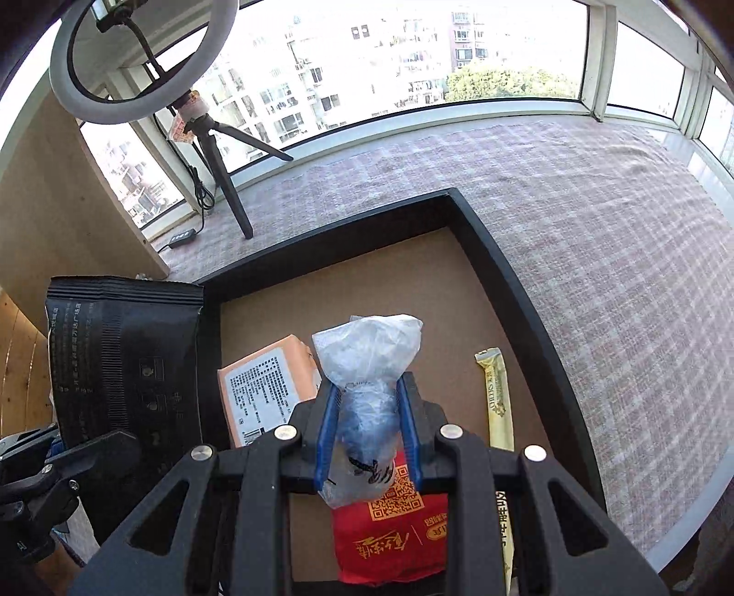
**How much deeper does the point at 223,360 sit in the image than the point at 502,361?
A. 66 millimetres
B. 33 millimetres**
A

**How much deeper does the point at 263,106 sit in the image than the point at 418,361?
A. 237 millimetres
B. 56 millimetres
C. 116 millimetres
D. 485 millimetres**
C

**How much deeper does the point at 348,173 sit in the image than the point at 445,192?
A. 66 millimetres
B. 230 millimetres
C. 35 millimetres
D. 123 millimetres**
D

**Camera distance of the point at 339,426?
A. 156 millimetres
B. 63 millimetres
C. 100 millimetres
D. 40 millimetres**
C

**I want to know how far the point at 445,192 is from the point at 223,360.
A. 71 millimetres
B. 148 millimetres
C. 306 millimetres**
C

